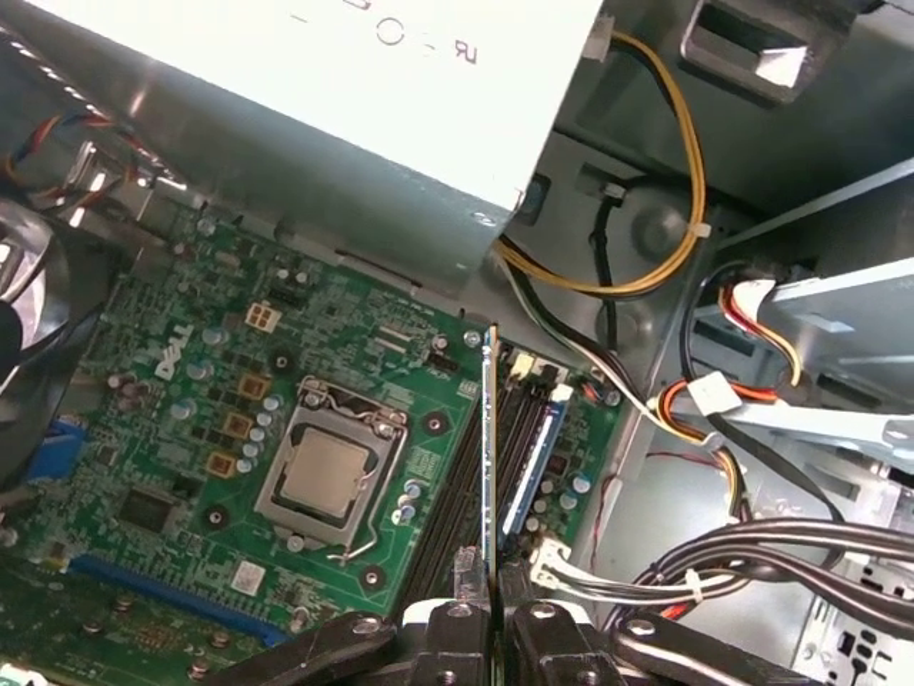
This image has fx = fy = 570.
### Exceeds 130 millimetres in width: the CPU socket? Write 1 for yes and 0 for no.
0

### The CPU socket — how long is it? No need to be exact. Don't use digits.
seventy-one millimetres

